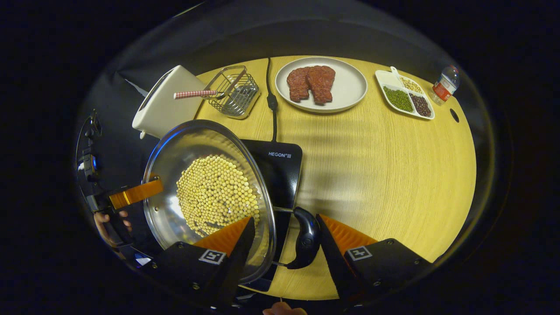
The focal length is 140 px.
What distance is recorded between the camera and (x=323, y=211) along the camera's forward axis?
22.0 cm

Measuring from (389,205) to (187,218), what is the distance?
38.1 centimetres

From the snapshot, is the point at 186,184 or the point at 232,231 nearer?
the point at 232,231

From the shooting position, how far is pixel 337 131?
24.6cm

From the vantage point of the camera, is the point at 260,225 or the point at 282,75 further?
the point at 282,75

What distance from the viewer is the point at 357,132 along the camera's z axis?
235 mm

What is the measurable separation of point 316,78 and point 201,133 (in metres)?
0.268

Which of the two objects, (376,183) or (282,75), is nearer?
(376,183)

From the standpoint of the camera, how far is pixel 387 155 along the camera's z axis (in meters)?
0.210

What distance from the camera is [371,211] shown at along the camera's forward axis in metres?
0.194

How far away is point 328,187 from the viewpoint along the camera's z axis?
0.743 ft

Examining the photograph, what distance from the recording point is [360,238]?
87 millimetres

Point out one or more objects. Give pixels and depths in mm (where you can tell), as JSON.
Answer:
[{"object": "dark induction cooktop", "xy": [280, 170]}, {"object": "steel pot", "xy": [175, 148], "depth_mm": 189}, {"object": "wire basket", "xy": [234, 94]}]

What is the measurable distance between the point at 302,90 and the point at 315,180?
21.9 centimetres

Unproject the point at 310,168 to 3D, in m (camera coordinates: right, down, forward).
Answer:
(0.053, 0.015, 0.243)

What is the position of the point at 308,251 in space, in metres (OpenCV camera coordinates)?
(0.027, 0.101, 0.109)

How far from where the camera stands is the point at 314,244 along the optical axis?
11.0 cm

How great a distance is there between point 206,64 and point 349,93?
0.559 meters
